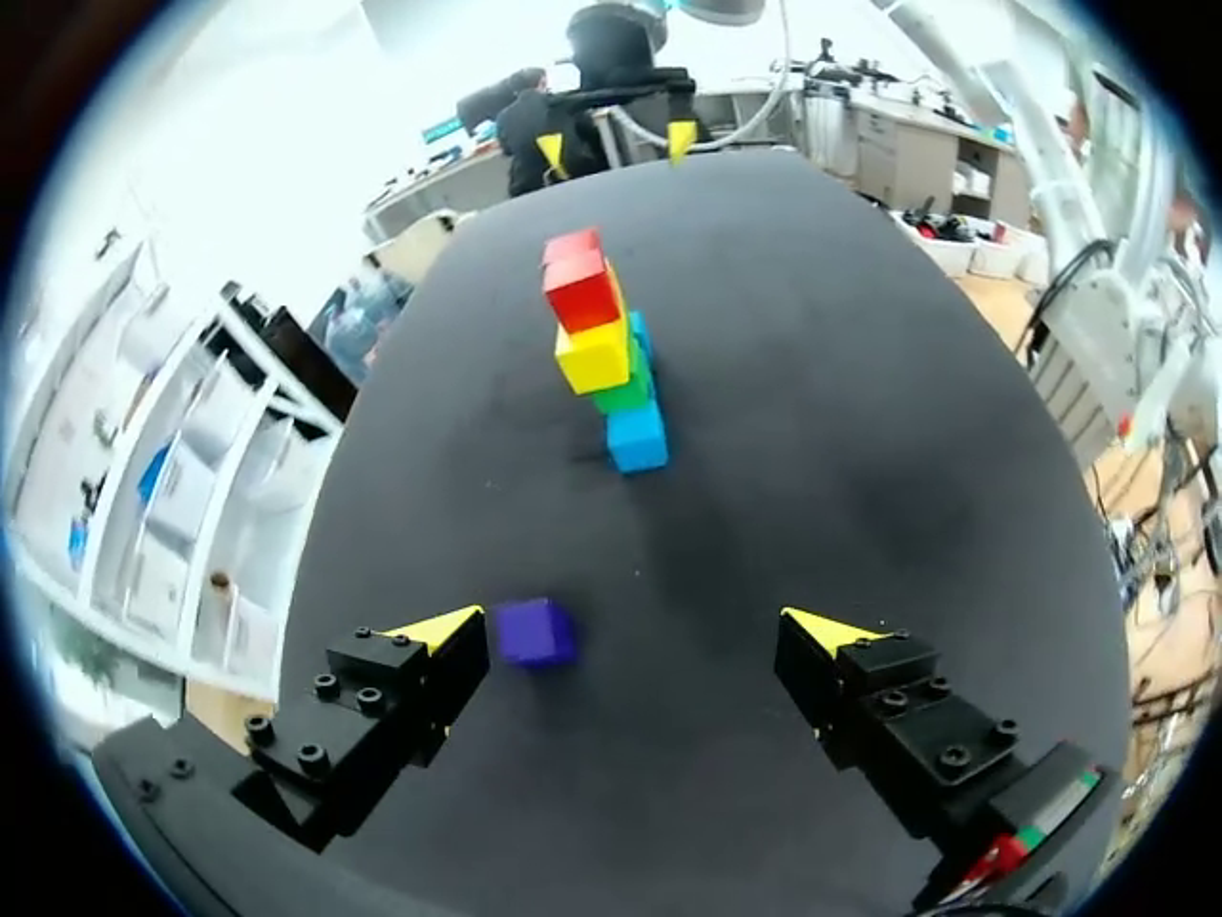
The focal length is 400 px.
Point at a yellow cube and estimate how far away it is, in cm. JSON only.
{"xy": [592, 358], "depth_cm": 19.5}
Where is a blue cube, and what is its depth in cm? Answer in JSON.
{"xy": [634, 430], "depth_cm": 23.0}
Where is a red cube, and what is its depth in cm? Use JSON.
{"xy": [579, 285], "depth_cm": 17.6}
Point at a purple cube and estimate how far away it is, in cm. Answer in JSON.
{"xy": [531, 629], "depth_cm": 18.1}
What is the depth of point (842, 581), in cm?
18.5
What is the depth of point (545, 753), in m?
0.170
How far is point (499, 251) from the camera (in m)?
0.510
